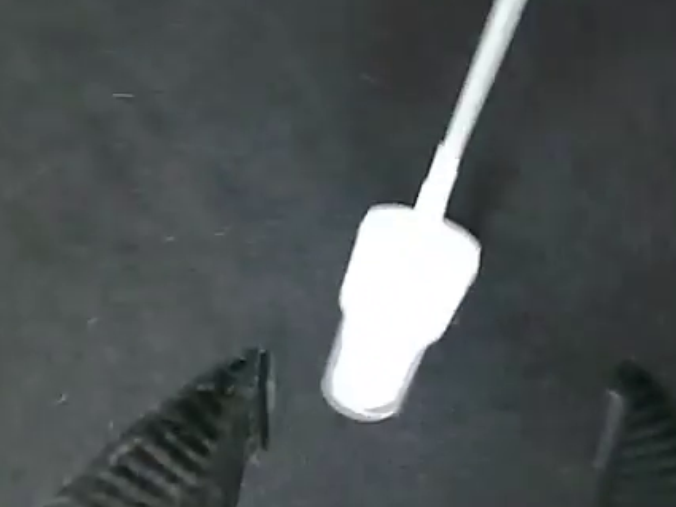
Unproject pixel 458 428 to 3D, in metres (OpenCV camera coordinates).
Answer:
(0.028, 0.040, 0.164)

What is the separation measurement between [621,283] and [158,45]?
0.101 m

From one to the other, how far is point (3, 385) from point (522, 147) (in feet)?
0.414

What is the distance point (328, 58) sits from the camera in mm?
132

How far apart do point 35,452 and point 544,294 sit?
12.5 cm

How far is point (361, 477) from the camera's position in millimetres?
172

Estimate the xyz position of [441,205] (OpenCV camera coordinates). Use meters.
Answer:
(0.020, -0.009, 0.142)

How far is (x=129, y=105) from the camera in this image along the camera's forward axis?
0.138 meters

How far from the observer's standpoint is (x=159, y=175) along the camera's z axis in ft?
0.469

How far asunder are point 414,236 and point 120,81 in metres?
0.063

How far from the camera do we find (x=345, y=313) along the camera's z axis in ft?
0.500

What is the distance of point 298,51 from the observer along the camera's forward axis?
13.2 centimetres

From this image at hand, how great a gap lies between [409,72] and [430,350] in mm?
60

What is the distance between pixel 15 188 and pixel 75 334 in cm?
3.5

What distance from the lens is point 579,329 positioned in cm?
15.2

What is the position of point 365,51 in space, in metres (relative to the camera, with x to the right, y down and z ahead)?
(0.005, -0.036, 0.131)

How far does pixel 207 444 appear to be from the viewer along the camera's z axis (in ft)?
0.350

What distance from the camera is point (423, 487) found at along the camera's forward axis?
0.172 m
